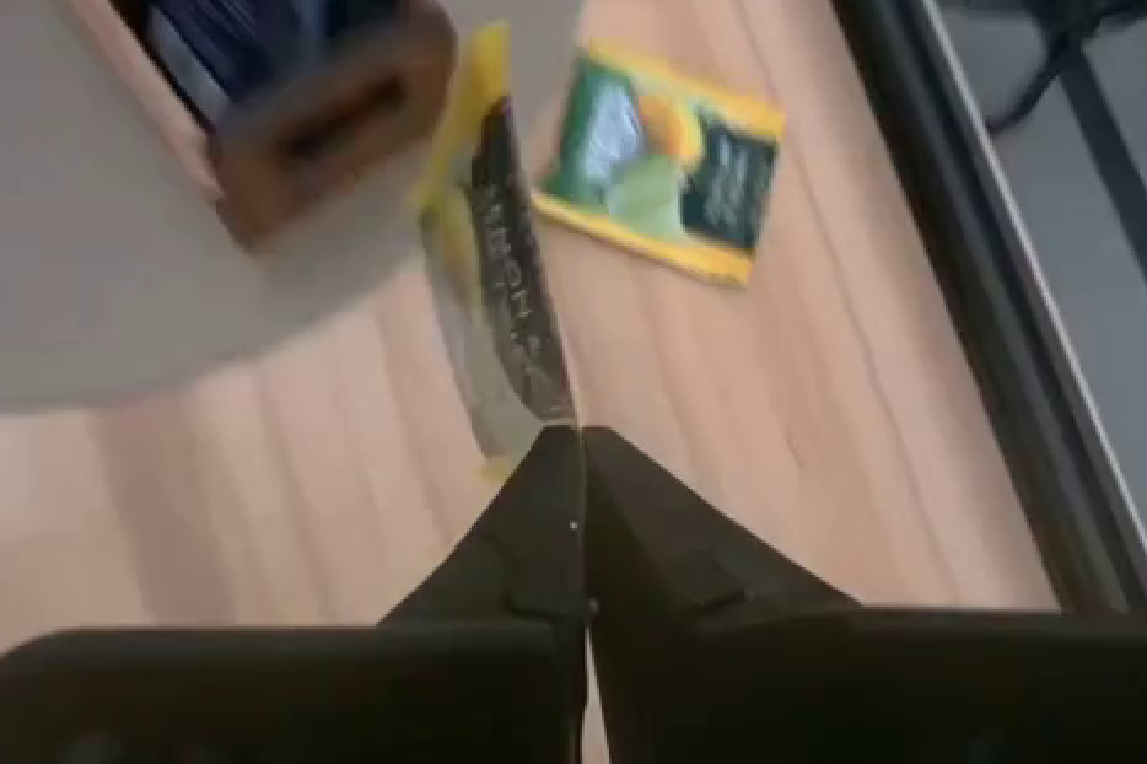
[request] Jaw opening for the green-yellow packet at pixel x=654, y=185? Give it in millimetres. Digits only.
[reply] 72
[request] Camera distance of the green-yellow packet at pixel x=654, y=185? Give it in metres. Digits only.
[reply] 0.262
